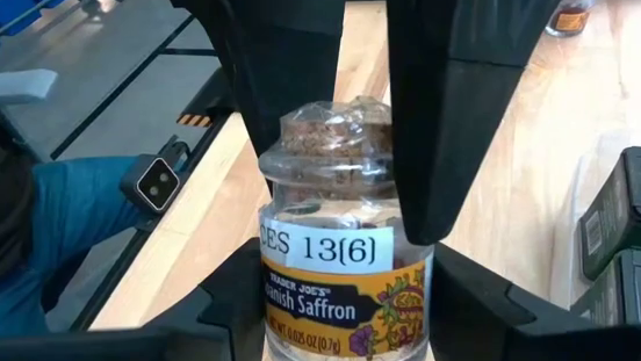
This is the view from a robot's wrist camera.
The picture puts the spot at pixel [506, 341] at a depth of 62 mm.
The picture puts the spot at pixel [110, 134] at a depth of 1883 mm.
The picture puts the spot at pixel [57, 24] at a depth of 2959 mm.
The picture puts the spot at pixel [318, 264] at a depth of 76 mm.
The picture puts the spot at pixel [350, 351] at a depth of 78 mm.
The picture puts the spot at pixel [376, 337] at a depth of 78 mm.
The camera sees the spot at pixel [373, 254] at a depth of 76 mm.
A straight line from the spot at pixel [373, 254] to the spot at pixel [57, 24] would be 3807 mm long.
